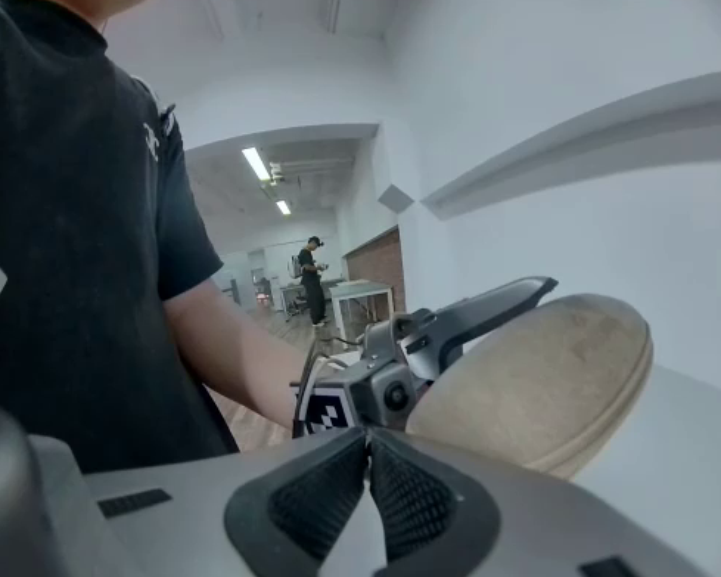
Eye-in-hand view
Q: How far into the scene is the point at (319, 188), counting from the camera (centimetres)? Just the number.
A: 537.2
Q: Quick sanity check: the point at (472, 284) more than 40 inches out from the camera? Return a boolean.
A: True
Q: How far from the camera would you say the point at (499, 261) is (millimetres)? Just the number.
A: 1125
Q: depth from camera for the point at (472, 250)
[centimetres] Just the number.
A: 134.4
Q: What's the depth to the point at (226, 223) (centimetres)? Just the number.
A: 498.2
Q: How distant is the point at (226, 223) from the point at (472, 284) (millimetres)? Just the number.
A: 5601
